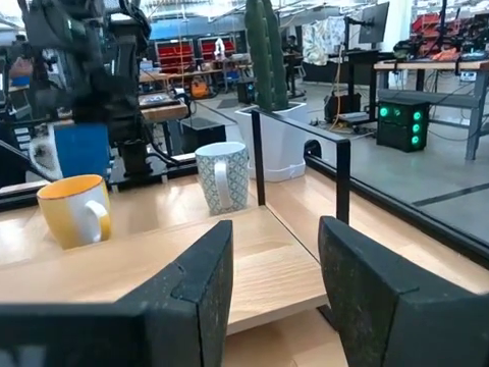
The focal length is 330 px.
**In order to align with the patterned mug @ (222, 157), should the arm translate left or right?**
The patterned mug @ (222, 157)? left.

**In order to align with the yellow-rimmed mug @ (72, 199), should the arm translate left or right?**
The yellow-rimmed mug @ (72, 199)? left.

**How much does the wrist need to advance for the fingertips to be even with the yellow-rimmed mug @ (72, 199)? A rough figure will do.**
Roughly 0.31 meters.

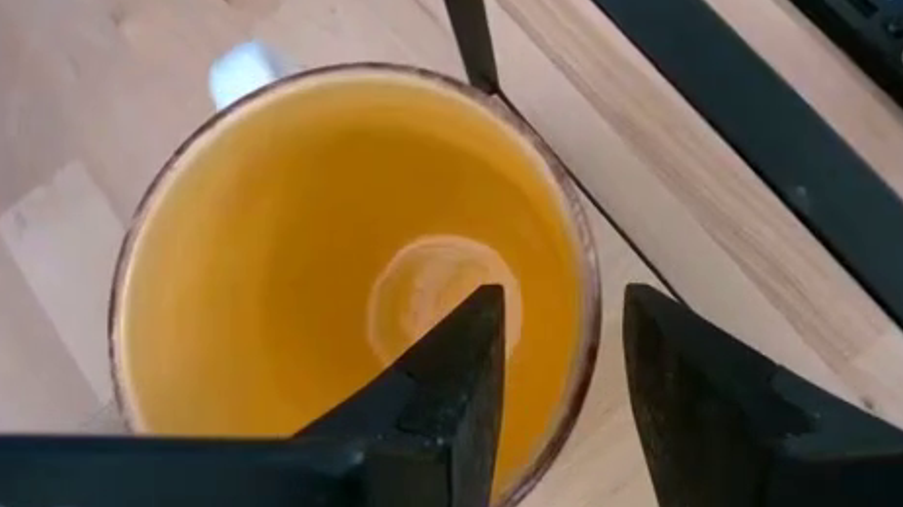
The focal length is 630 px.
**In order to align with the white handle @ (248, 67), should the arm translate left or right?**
The white handle @ (248, 67)? left.

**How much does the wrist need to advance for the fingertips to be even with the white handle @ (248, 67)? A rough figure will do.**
Roughly 0.19 meters.

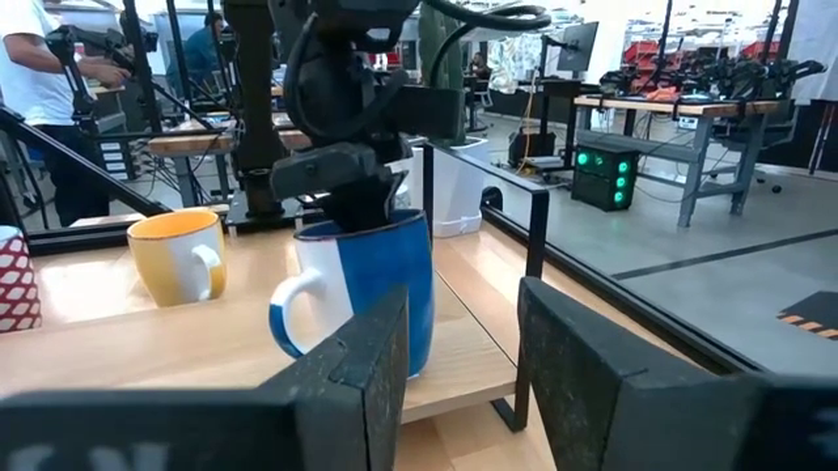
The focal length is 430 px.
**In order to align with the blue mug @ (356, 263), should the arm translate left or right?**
The blue mug @ (356, 263)? left.

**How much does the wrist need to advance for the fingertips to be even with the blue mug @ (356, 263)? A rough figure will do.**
Roughly 0.13 meters.

